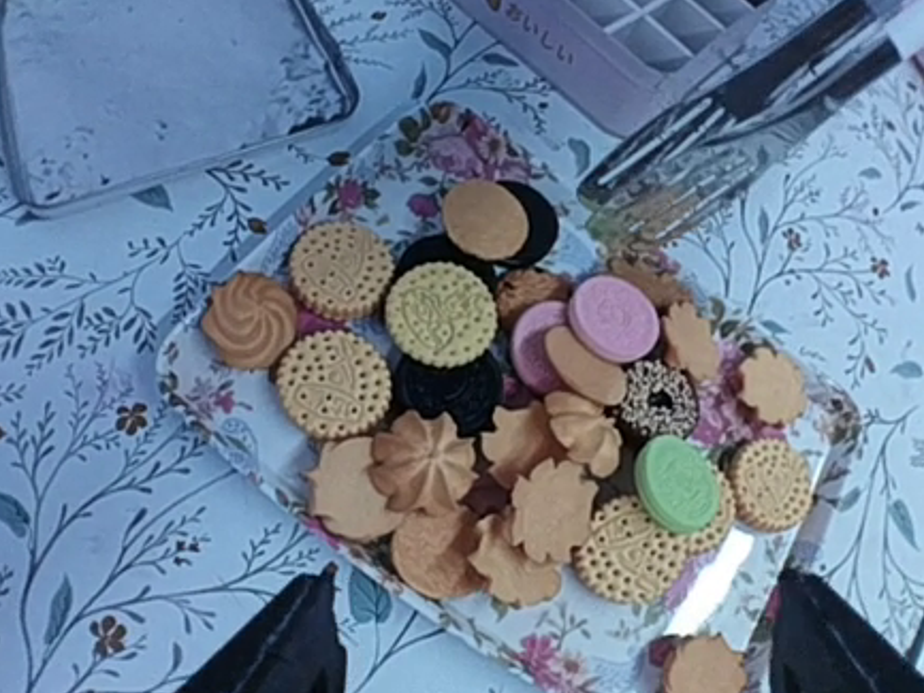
The correct sideways move for the gripper to avoid the floral tray located at (583, 649) is to the left.
Between the flower-shaped cookie located at (425, 463) and the golden cookie located at (331, 374), the object the gripper's fingertips would have to travel a shorter distance to reach is the flower-shaped cookie.
